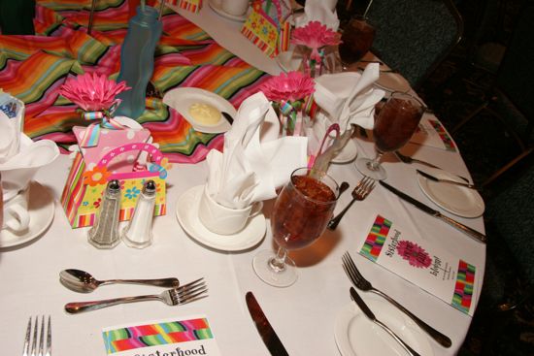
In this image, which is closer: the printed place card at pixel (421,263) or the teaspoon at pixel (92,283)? The teaspoon.
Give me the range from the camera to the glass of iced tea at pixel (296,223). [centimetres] About 86 centimeters.
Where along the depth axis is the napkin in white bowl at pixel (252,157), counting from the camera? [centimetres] About 89 centimeters.
